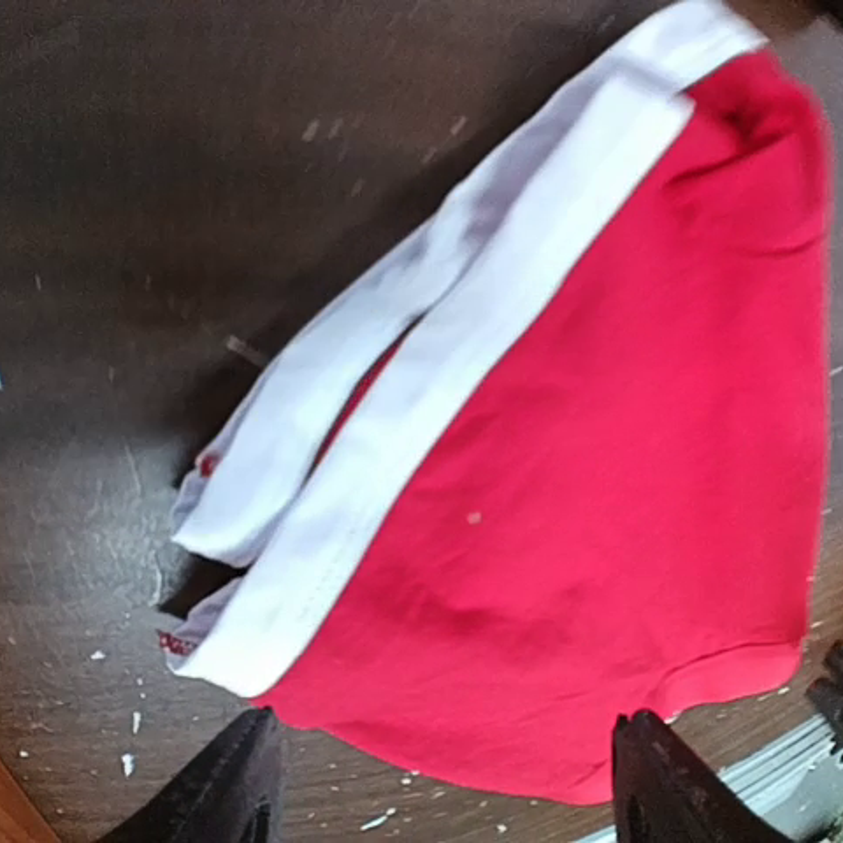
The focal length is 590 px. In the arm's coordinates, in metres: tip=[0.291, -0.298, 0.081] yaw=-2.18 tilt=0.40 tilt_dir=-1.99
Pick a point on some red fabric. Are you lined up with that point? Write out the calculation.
Red fabric: at (596, 552)
Where the gripper would land: (376, 603)
Gap right in the image ≈ 0.065 m
Gap up in the image ≈ -0.006 m, ignoring height (the point only appears above the landing spot because of the viewpoint)
Image right, in the arm's axes = (cos(yaw), sin(yaw)) = (cos(-2.18), sin(-2.18)) = (-0.572, -0.820)
Image up, in the arm's axes = (-sin(yaw), cos(yaw)) = (0.820, -0.572)
Move = gap right × image right + gap up × image up = 0.065 × (-0.572, -0.820) + (-0.006) × (0.820, -0.572) = (-0.042, -0.050) m
New position = tip + move = (0.291, -0.298) + (-0.042, -0.050) = (0.249, -0.348) m
Distance to move = √((-0.042)² + (-0.050)²) = 0.065 m
Lined up (within 0.02 m)? 0.065 ≥ 0.02, so no
